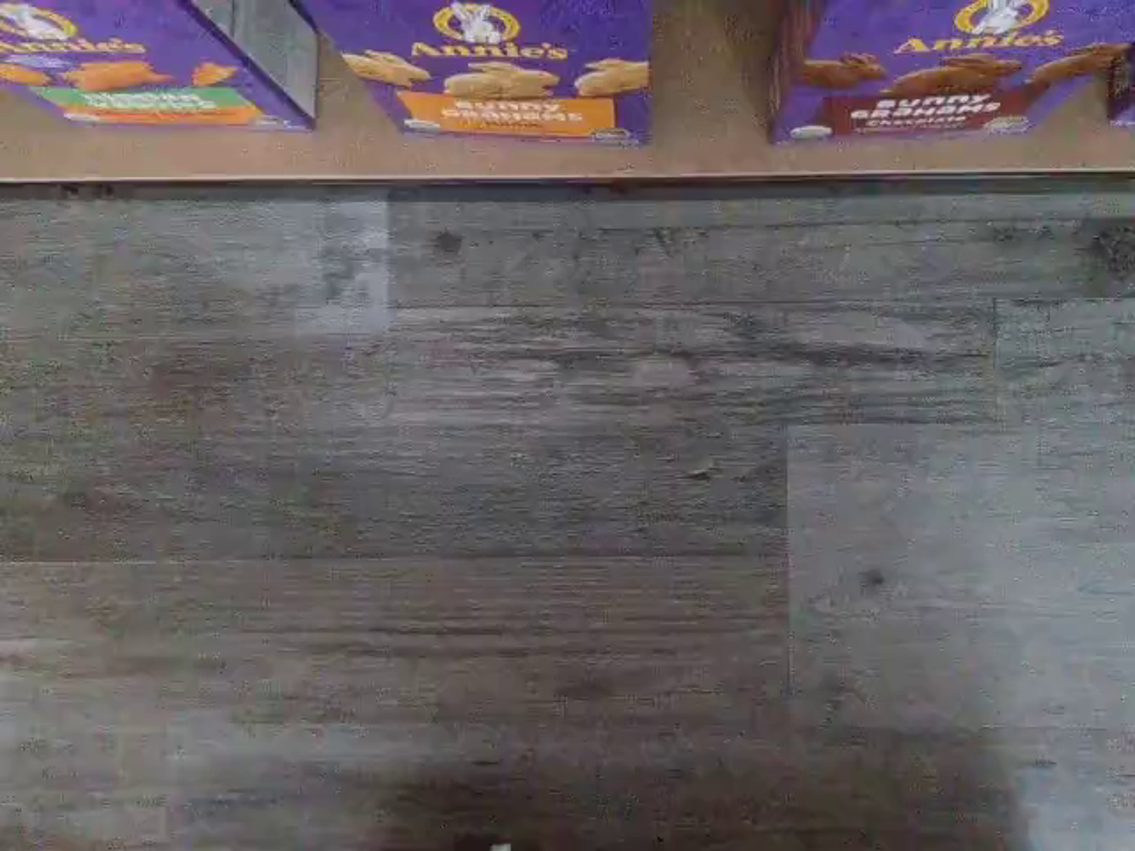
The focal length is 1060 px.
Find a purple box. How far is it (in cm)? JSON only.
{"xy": [538, 70], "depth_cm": 47.5}
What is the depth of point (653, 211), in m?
0.665
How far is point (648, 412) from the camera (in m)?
0.663
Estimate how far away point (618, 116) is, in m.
0.541
